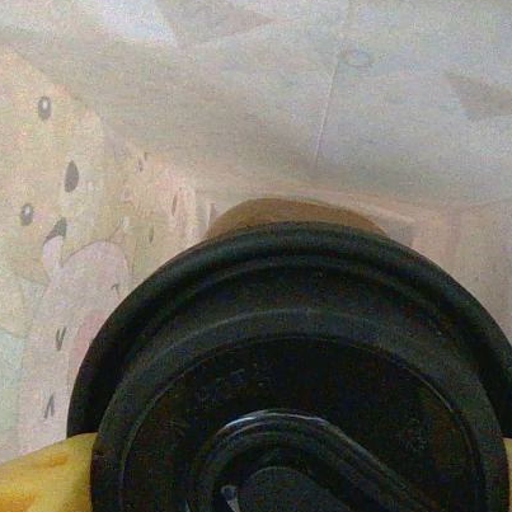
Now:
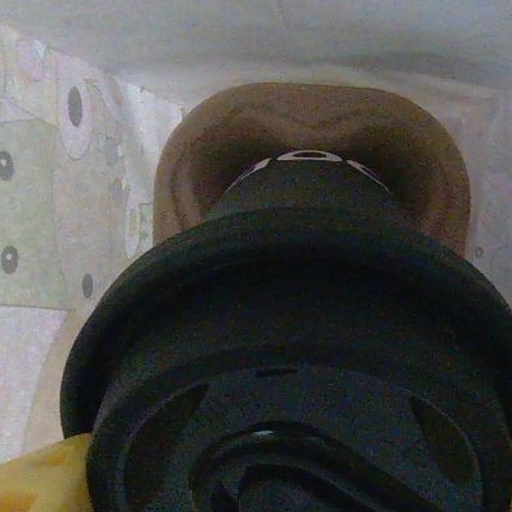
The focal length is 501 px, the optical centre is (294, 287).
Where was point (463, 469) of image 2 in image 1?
on the gripper
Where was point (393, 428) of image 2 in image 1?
moved
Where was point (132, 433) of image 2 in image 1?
on the gripper
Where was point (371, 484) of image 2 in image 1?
moved
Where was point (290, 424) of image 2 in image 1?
moved
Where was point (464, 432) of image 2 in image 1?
on the gripper
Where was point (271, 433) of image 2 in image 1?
moved
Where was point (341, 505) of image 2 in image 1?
moved
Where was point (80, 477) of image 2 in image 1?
on the gripper
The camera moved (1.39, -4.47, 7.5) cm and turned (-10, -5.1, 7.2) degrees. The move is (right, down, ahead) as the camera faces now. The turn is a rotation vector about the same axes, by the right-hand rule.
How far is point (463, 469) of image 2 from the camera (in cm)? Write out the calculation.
In image 1: it moves with the camera, so can't triangulate
Depth by eye: about 7.5 cm
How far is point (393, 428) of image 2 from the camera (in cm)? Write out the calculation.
In image 1: it moved, so can't triangulate
Depth by eye: about 7.4 cm
